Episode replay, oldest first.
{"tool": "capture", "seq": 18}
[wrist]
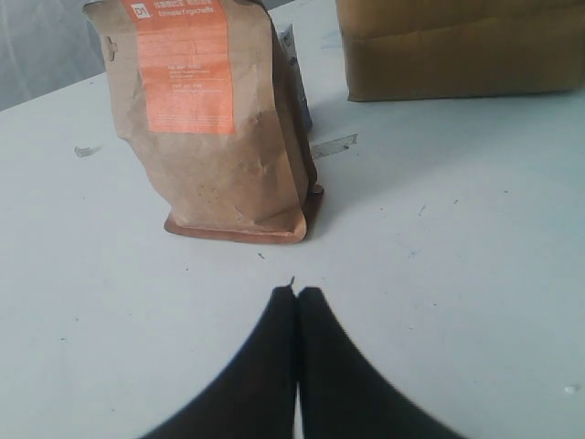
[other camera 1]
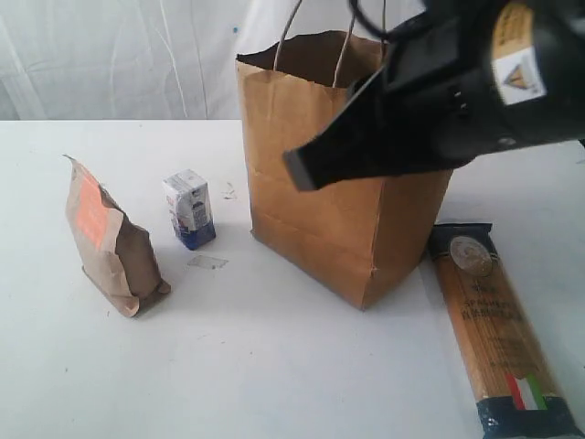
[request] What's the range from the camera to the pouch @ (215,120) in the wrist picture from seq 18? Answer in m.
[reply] Looks like 0.28m.
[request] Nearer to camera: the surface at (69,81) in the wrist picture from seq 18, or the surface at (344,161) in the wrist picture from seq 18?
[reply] Should be the surface at (344,161) in the wrist picture from seq 18.
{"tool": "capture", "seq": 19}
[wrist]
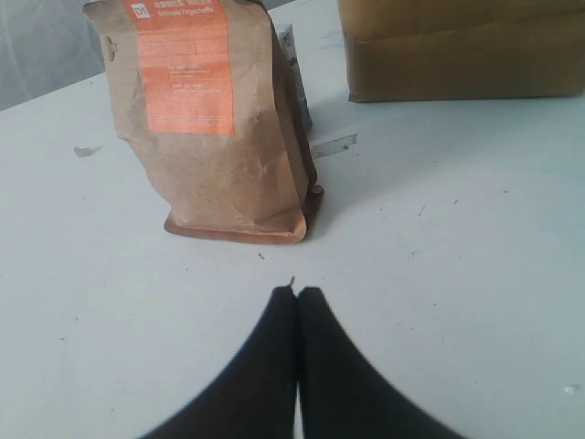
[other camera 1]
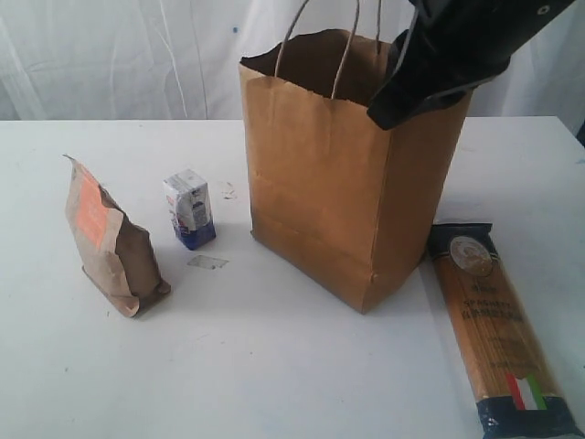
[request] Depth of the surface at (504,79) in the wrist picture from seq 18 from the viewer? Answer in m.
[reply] Roughly 0.38m.
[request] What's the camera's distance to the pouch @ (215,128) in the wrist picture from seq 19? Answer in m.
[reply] I'd estimate 0.28m.
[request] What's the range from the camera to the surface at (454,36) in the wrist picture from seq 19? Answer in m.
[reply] It's roughly 0.37m from the lens.
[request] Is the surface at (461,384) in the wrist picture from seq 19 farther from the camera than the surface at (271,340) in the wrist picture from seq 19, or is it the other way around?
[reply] Looks like the surface at (461,384) in the wrist picture from seq 19.
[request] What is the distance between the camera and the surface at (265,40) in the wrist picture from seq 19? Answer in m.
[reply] Close to 0.25m.
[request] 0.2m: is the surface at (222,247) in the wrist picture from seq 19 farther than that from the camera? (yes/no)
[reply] yes
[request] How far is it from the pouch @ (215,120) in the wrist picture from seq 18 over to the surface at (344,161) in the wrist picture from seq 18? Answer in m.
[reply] Approximately 0.15m.
